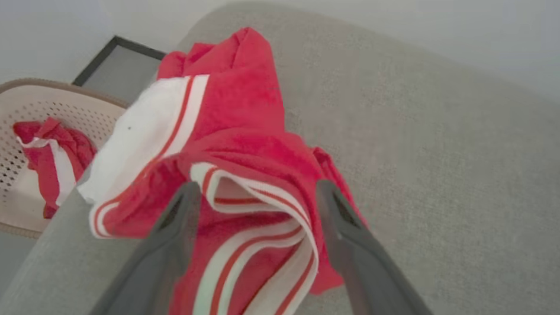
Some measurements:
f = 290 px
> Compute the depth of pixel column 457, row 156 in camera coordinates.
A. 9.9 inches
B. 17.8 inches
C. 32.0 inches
A. 9.9 inches
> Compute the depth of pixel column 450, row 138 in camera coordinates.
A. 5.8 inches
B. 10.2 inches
B. 10.2 inches
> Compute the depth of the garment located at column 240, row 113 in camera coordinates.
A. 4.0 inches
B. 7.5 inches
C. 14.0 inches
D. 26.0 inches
B. 7.5 inches
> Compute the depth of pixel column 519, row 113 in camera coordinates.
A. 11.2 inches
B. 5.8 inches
A. 11.2 inches
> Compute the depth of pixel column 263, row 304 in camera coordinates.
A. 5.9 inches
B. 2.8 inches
A. 5.9 inches
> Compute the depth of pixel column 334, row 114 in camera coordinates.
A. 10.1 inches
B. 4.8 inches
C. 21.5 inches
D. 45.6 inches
A. 10.1 inches
